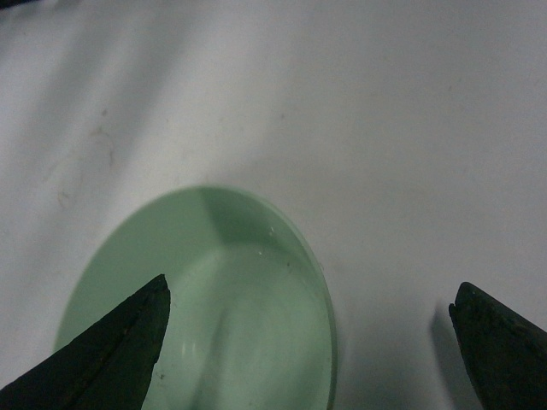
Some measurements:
<question>What's the distance to the point at [52, 219] from the camera position (centimeters)?</question>
<answer>About 25.0 cm</answer>
<question>Report the depth value at the green bowl located at [232, 299]. Report lengths in centimeters.</question>
<answer>About 16.4 cm</answer>
<question>Along the viewing direction, how far away is the point at [353, 121] (centimeters)?</question>
<answer>About 17.4 cm</answer>
